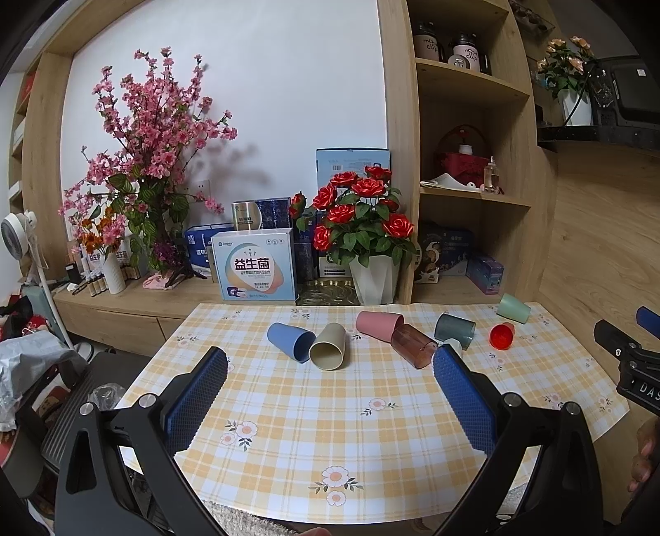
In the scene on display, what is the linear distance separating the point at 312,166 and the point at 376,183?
0.486 m

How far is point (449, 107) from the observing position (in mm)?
793

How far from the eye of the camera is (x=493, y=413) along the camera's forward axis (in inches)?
2.39

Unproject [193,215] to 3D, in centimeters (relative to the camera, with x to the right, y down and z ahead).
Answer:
(-64.6, -28.0, 107.2)

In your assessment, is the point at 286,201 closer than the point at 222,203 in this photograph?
Yes

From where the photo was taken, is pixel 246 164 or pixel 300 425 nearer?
pixel 300 425

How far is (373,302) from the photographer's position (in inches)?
31.54

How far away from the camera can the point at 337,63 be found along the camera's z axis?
0.788m

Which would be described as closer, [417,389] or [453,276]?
[417,389]

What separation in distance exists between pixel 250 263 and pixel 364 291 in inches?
15.17

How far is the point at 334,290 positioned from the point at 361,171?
45.5 cm

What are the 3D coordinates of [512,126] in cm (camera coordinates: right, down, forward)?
(65.7, -52.6, 61.0)

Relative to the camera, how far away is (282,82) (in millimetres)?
832

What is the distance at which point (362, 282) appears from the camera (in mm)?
774

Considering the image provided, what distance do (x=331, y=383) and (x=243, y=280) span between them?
51.5cm

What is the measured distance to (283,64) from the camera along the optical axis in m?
0.796

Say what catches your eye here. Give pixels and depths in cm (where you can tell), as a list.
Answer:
- printed box (258,268): 83.5 cm
- cream cup (328,351)
- pink blossom arrangement (144,165): 74.3 cm
- green cup (514,308): 62.0 cm
- clear brown cup (413,345)
- checked tablecloth (330,421): 39.7 cm

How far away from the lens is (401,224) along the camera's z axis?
24.38 inches
